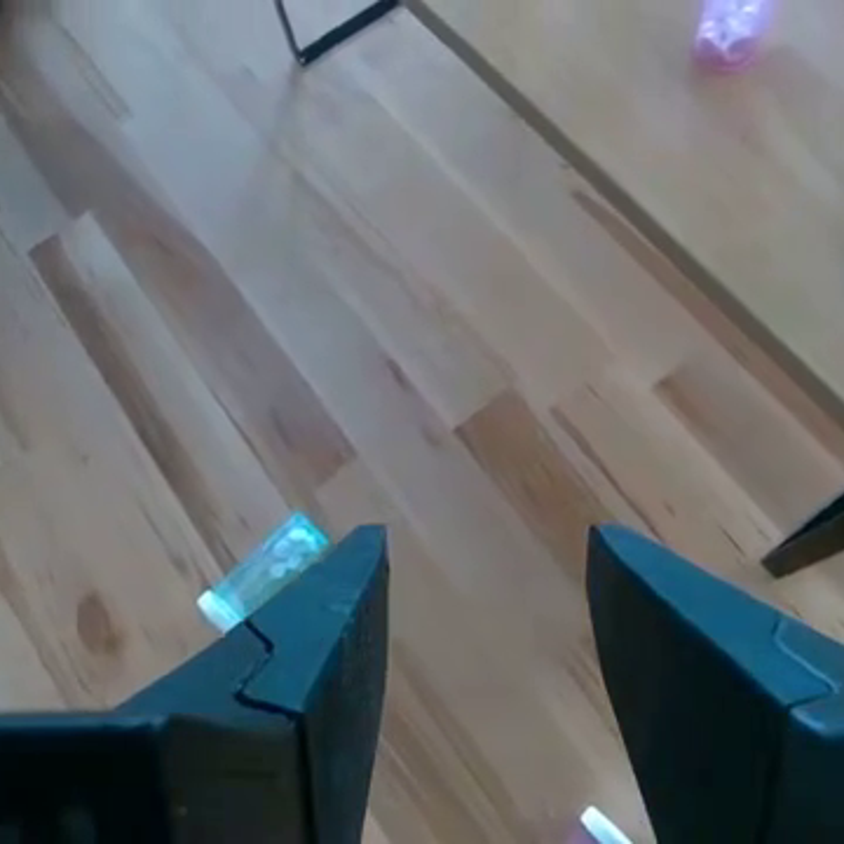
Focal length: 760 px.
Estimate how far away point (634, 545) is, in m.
0.098
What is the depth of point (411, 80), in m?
0.463
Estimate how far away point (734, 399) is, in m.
0.375
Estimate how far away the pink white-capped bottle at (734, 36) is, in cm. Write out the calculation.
True size ≈ 2.1 cm
Edges: (697, 36), (763, 36)
Size in the image = 763 − 697 = 66 px
Depth = focal length × true size / size in the image = 760 × 2.1 / 66 = 24.2 cm
